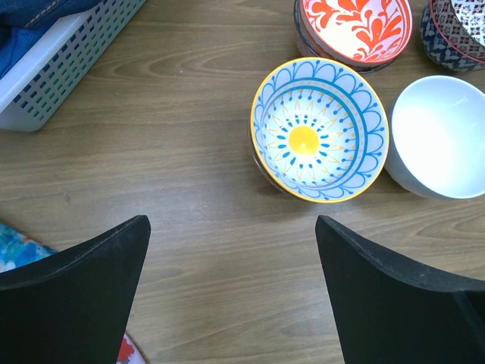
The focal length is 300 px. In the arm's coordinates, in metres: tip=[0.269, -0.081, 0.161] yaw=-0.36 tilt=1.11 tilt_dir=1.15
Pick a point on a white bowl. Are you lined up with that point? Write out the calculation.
White bowl: at (436, 148)
Spot straight below the gripper: (220, 238)
Offset right in the picture ≈ 0.220 m
Offset up in the picture ≈ 0.091 m
Picture right, in the arm's axes = (cos(yaw), sin(yaw)) = (cos(-0.36), sin(-0.36)) = (0.936, -0.352)
Picture up, in the arm's axes = (-sin(yaw), cos(yaw)) = (0.352, 0.936)
Move = offset right * picture right + offset up * picture up = 0.220 * (0.936, -0.352) + 0.091 * (0.352, 0.936) = (0.238, 0.008) m
Goal = tip + move = (0.269, -0.081) + (0.238, 0.008) = (0.507, -0.073) m
Length of the move = sqrt(0.238^2 + 0.008^2) = 0.238 m
Lined up (within 0.02 m)? 0.238 >= 0.02, so no
